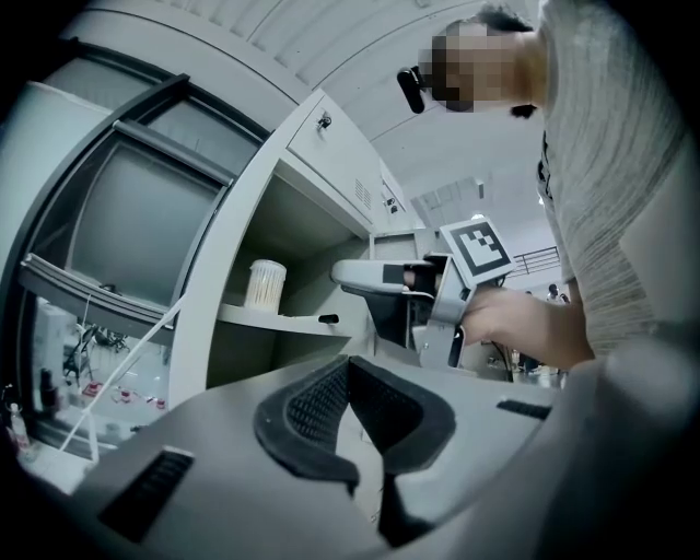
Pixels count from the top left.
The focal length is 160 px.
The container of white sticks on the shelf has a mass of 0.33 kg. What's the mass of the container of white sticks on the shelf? Its mass is 0.33 kg.
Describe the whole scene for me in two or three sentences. A fisheye view past dark textured gripper jaws shows an open white cabinet with a clear container of what look like cotton swabs on its shelf. A person in a light grey top, face pixelated, is on the right with an arm extended toward a gripper device that carries a black-and-white square marker. Glass panels with dark frames are on the left, with cluttered items visible behind or below them.
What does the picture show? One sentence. A wide-angle gripper view of a person by an open white cabinet, with a second gripper device bearing a fiducial marker and a container of thin white sticks on the shelf.
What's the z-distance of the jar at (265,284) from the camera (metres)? Approximately 0.22 m
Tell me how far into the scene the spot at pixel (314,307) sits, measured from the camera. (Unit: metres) Approximately 0.45 m
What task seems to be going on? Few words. Handling items at a cabinet shelf with grippers
